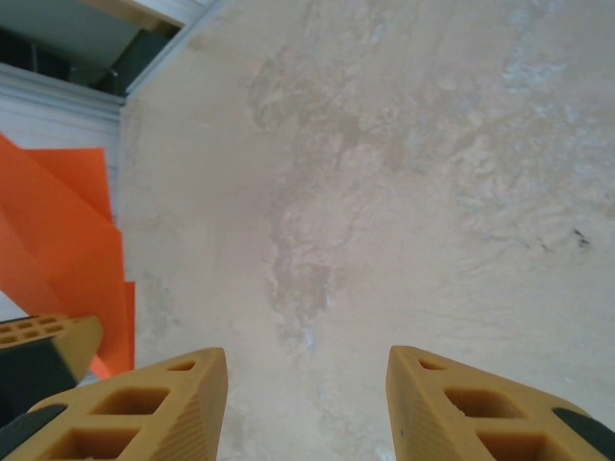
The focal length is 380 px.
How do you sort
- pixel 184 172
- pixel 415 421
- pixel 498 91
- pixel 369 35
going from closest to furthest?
pixel 415 421, pixel 498 91, pixel 369 35, pixel 184 172

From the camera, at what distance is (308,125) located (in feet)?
1.140

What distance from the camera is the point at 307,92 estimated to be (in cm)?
35.1

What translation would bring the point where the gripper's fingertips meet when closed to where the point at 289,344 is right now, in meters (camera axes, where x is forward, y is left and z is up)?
(0.254, 0.015, -0.073)

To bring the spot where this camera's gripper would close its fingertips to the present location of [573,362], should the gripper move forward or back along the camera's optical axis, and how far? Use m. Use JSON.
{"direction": "forward", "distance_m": 0.097}

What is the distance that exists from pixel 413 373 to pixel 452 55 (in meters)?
0.238

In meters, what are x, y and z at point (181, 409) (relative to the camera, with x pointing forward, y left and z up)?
(0.064, 0.021, -0.031)

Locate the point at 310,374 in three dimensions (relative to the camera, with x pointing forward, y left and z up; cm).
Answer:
(32.6, -0.5, -12.6)

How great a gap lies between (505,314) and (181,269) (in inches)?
16.45

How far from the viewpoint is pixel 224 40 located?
47.3 centimetres

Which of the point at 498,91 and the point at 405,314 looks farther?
the point at 405,314

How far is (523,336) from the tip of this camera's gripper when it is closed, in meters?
0.168

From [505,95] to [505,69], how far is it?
1.6cm

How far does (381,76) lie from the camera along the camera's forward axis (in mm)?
290

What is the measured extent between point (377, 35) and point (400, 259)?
0.581 ft

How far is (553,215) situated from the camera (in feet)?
0.659

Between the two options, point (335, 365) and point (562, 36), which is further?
point (335, 365)

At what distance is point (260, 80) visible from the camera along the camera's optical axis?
40.8 cm

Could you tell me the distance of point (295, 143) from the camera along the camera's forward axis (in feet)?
1.180

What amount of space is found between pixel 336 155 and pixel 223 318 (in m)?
0.234

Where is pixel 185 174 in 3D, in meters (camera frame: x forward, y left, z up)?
(0.529, 0.167, 0.075)

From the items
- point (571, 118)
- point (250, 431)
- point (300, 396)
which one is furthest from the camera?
point (250, 431)

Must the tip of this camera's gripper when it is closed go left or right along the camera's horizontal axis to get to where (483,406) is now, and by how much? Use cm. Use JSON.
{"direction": "right", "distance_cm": 3.4}

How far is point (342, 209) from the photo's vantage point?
0.311 meters

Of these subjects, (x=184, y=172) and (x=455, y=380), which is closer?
(x=455, y=380)

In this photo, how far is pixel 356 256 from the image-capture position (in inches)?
11.71

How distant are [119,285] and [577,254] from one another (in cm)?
27.4
